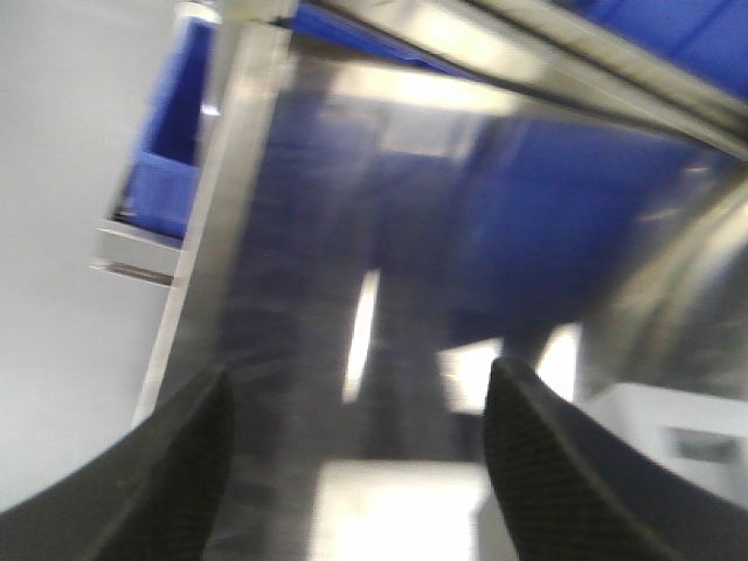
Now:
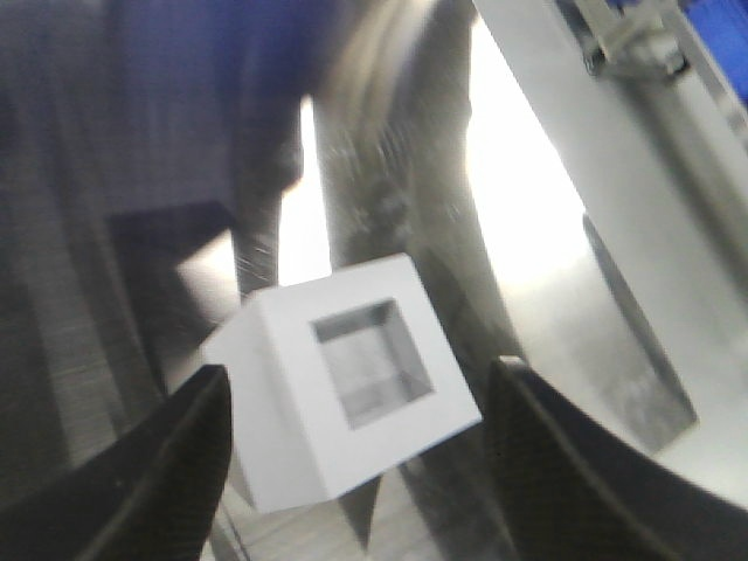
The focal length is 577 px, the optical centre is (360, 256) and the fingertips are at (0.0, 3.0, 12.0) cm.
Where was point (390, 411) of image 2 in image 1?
out of view
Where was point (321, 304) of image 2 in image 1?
[679, 415]
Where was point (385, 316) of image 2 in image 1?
[726, 455]
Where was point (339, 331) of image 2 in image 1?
[686, 453]
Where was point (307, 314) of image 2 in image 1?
[668, 419]
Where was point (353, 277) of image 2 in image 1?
[709, 404]
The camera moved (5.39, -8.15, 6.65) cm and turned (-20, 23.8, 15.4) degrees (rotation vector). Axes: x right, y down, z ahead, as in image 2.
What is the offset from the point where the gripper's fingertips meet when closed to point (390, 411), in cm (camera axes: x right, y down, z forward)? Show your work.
Match in image 1: out of view, so can't triangulate
Depth: about 25.3 cm
Right of the camera = (x - centre x) * depth / focal length = (390 - 360) * 25.3 / 577 = 1.3 cm
Down from the camera = (y - centre y) * depth / focal length = (411 - 256) * 25.3 / 577 = 6.8 cm
From the fingertips = (right, down, depth) - fingertips = (1.3, 6.8, 25.3) - (0.0, 3.0, 12.0) = (1.3, 3.8, 13.3) cm
Would the fingertips close on that exact spot? no
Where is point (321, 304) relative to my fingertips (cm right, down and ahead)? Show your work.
Match in image 1: (679, 415)
Lens distortion: small
Without the rotation = (679, 415) rotated by (20, -23.8, -15.4) degrees = (411, 154)
Shift in y = 154 - 304 = -150 px
Pixels from centre = 154 - 256 = -102 px
Depth = (focal length * move down - pixels from centre * move ahead) / shift = (577 * (-8.15) - (-102) * 6.65) / (-150) = (-4702.55 - (-678.3)) / (-150) = -4024.25 / (-150) = 26.8 cm
Right of the camera = (x - centre x) * depth / focal length = (321 - 360) * 26.8 / 577 = -1.8 cm
Down from the camera = (y - centre y) * depth / focal length = (304 - 256) * 26.8 / 577 = 2.2 cm
From the fingertips = (right, down, depth) - fingertips = (-1.8, 2.2, 26.8) - (0.0, 3.0, 12.0) = (-1.8, -0.8, 14.8) cm
Would the fingertips close on that exact spot? no
